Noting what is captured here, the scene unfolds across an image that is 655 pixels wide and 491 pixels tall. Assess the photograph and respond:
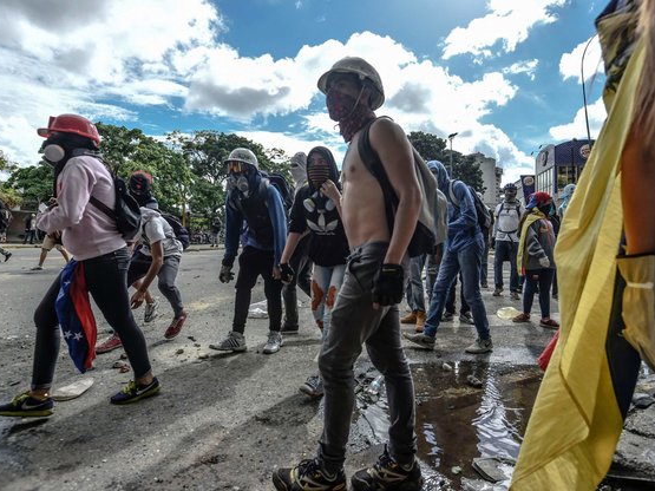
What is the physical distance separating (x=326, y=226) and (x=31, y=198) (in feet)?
109

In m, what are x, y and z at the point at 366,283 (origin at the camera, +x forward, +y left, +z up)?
(1.85, -0.17, -0.17)

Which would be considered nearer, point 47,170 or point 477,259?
point 477,259

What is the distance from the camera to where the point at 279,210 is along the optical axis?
13.6ft

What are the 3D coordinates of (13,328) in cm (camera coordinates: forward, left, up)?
(498, 358, -95)

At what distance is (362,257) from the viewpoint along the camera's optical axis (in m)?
1.91

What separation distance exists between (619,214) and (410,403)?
1.32 metres

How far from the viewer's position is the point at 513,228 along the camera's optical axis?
7284 millimetres

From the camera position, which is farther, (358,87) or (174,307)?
(174,307)

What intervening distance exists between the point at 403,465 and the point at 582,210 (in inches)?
55.4

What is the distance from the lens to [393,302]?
5.82 ft

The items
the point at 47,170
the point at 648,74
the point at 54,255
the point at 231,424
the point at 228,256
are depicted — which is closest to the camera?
the point at 648,74

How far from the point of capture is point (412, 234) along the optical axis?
6.12 ft

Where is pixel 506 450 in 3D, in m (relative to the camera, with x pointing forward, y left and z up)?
(2.30, -0.98, -1.12)

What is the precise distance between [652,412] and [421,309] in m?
2.71

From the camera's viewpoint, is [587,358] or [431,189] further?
[431,189]

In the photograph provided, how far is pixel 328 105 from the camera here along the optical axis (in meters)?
2.17

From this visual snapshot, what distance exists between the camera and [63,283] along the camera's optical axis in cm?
288

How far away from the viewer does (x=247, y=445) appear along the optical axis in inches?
93.5

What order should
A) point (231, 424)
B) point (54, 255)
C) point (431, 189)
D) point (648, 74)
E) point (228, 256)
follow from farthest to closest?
point (54, 255) → point (228, 256) → point (231, 424) → point (431, 189) → point (648, 74)

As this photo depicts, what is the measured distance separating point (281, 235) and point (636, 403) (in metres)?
3.04

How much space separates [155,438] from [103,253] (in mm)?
1236

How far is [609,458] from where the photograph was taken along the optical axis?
3.55ft
